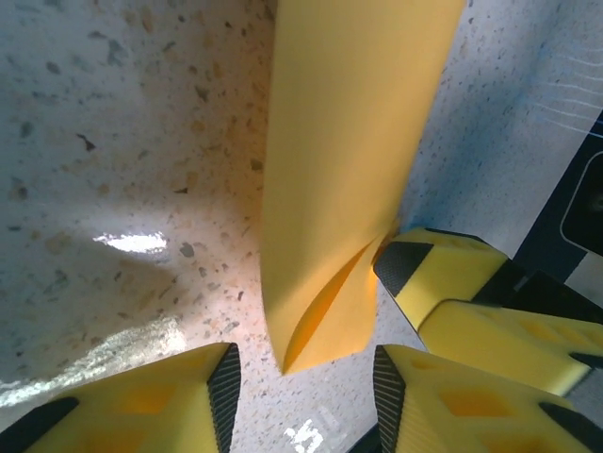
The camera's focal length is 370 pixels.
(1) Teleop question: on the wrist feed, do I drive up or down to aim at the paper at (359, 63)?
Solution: up
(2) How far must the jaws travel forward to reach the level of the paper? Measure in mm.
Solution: 34 mm
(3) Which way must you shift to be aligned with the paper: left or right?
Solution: right
